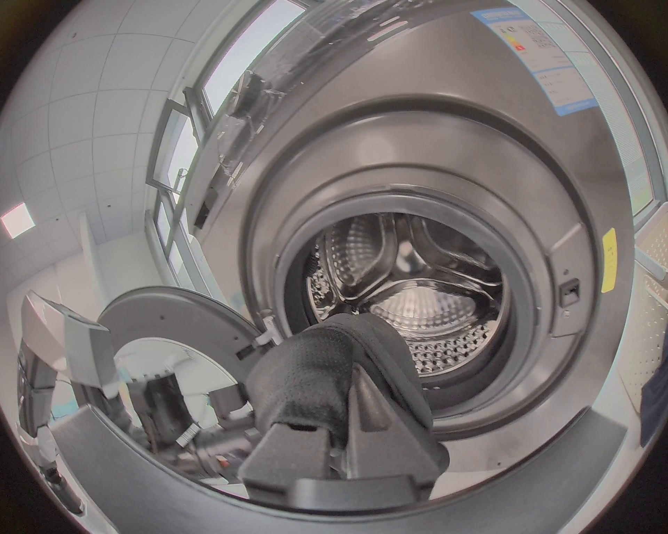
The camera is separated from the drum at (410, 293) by 0.46 m.
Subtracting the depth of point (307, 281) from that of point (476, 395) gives -0.15 m.
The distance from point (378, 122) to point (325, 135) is 0.05 m.
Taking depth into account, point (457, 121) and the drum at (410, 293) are 0.42 m apart.
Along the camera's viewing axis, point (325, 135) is 0.14 m out.
